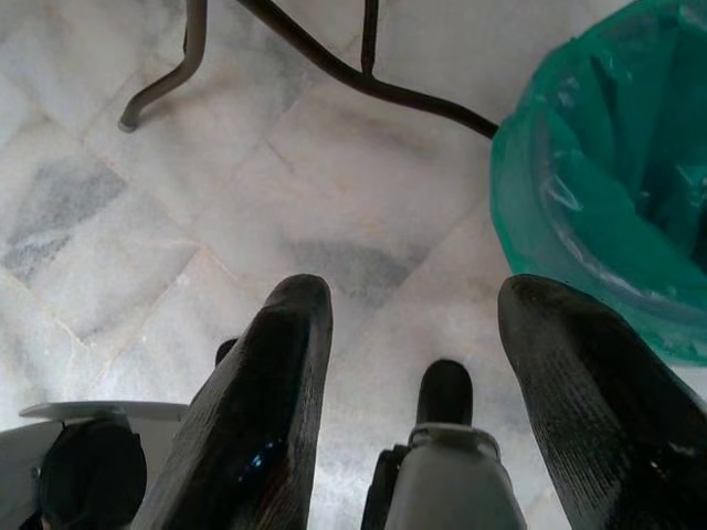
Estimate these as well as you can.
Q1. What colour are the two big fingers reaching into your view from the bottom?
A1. The two big fingers are black.

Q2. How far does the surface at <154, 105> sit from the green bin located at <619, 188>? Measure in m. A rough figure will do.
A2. roughly 0.72 m

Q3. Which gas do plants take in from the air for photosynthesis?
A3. Carbon dioxide

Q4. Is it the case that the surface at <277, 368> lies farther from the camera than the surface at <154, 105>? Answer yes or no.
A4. no

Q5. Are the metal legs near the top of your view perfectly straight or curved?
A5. Curved

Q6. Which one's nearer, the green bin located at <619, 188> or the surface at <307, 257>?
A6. the green bin located at <619, 188>

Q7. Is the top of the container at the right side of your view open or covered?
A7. Open at the top

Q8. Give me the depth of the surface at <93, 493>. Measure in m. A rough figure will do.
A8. roughly 0.30 m

